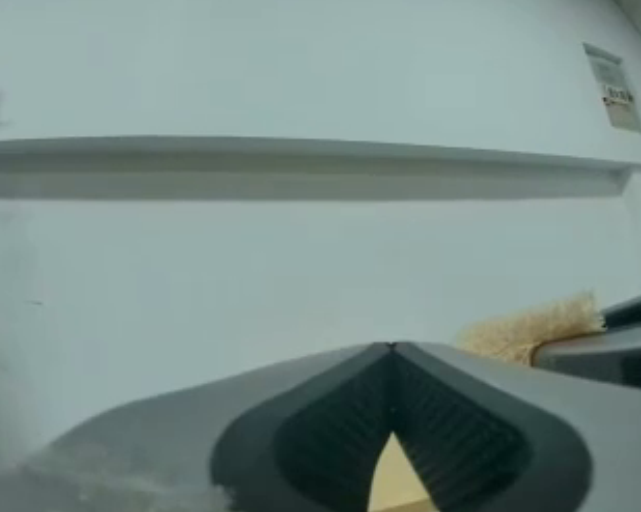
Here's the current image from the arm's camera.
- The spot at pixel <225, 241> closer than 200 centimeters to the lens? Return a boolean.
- true
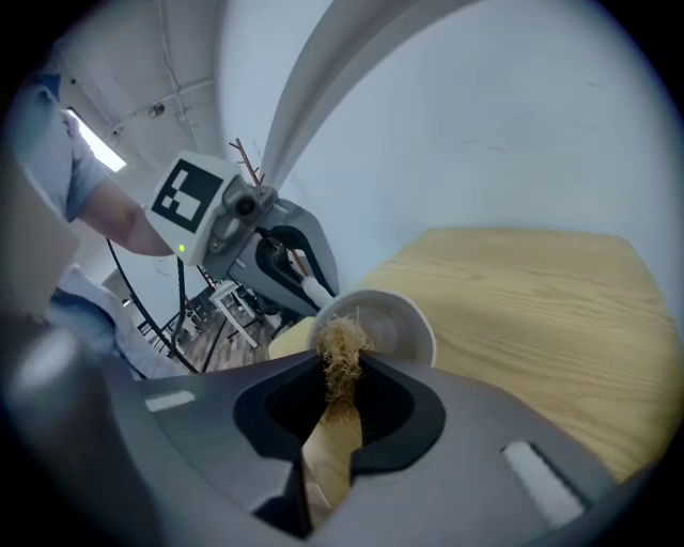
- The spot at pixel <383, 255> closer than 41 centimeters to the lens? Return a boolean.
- false
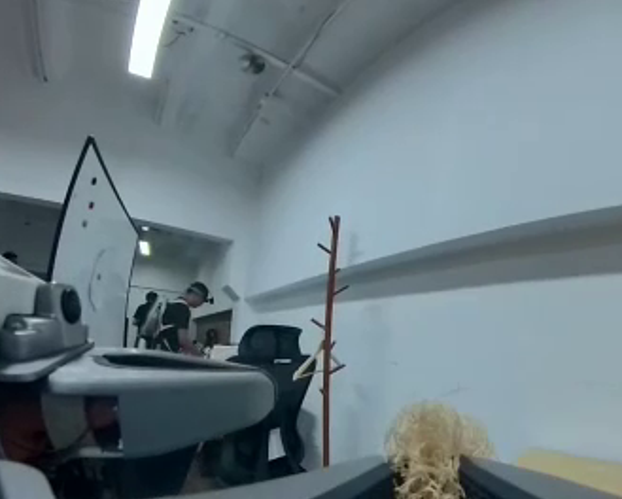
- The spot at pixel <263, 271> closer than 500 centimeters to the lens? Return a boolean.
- true
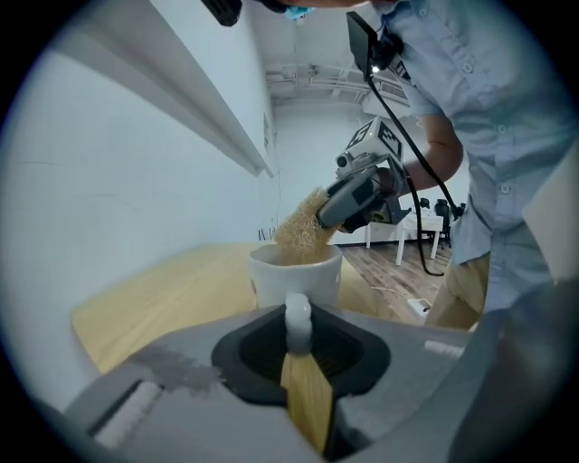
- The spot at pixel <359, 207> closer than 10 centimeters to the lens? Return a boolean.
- false
